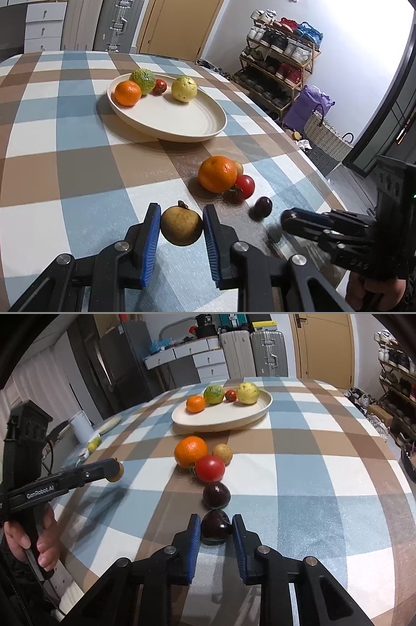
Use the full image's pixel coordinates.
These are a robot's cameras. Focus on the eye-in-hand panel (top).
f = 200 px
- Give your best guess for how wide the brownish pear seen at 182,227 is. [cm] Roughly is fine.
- For the brownish pear seen at 182,227, the width is 3 cm.
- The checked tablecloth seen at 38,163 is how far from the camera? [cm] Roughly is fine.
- The checked tablecloth seen at 38,163 lies at roughly 17 cm from the camera.
